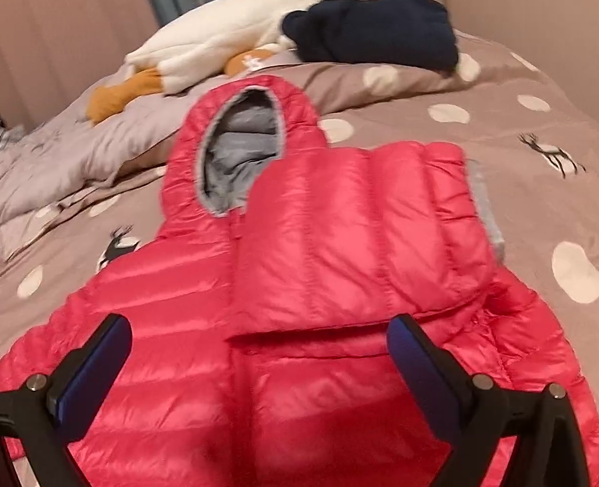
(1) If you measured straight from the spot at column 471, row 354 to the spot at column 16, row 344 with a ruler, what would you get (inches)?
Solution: 17.4 inches
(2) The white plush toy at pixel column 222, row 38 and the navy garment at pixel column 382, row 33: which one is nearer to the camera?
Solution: The navy garment
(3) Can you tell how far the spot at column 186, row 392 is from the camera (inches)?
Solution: 6.8 inches
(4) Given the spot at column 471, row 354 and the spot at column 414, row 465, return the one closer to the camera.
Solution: The spot at column 414, row 465
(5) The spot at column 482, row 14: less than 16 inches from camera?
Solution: No
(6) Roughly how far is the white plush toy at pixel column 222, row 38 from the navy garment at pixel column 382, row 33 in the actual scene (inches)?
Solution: 12.0 inches
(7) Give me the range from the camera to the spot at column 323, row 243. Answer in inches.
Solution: 7.0 inches
